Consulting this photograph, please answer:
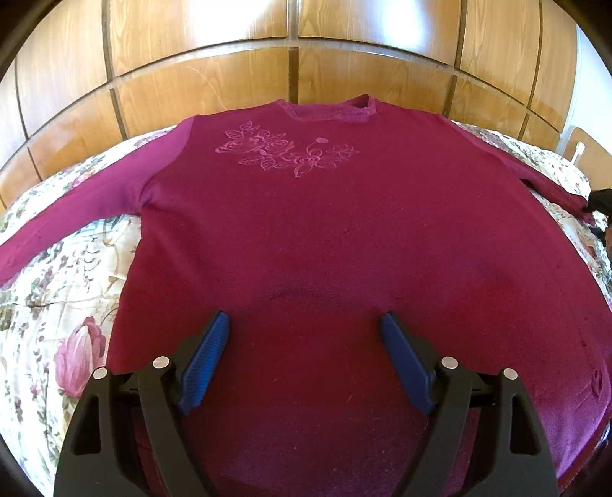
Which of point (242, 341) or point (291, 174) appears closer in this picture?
point (242, 341)

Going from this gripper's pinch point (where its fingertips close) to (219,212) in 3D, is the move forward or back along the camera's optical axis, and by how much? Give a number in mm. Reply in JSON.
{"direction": "forward", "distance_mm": 33}

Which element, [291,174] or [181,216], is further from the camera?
[291,174]

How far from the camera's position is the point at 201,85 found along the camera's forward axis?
1.118 feet

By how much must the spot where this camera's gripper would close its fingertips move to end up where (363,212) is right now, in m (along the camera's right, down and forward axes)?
(0.042, -0.065, 0.033)

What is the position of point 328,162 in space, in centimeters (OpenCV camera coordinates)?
(2.2, -8.6, 20.6)

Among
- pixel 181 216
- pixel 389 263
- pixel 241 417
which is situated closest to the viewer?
pixel 241 417

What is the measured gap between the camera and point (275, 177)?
192 millimetres

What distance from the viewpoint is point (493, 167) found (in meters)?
0.215

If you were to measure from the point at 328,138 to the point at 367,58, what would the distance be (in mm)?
310

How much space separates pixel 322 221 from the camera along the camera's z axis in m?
0.158

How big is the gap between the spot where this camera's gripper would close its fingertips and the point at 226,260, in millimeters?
57

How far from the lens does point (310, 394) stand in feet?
0.296

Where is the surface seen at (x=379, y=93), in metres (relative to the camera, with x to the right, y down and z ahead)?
(0.162, -0.355, 0.408)

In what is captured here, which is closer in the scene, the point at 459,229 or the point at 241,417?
the point at 241,417

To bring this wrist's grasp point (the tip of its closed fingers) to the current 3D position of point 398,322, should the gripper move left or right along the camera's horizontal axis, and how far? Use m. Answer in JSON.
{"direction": "right", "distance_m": 0.042}

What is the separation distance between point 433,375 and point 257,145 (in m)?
0.241

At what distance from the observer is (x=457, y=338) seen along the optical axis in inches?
4.06

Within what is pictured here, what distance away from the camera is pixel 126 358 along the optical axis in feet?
0.305

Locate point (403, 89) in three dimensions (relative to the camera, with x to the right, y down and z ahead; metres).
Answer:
(0.222, -0.375, 0.401)

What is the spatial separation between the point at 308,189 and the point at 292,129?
0.394 feet

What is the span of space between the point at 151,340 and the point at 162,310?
1.9 centimetres

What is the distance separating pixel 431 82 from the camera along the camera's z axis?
38.1cm

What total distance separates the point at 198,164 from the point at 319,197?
130 mm

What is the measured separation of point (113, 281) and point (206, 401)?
0.380 feet

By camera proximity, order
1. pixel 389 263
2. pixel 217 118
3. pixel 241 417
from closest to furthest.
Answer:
pixel 241 417, pixel 389 263, pixel 217 118

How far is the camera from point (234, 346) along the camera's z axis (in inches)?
4.19
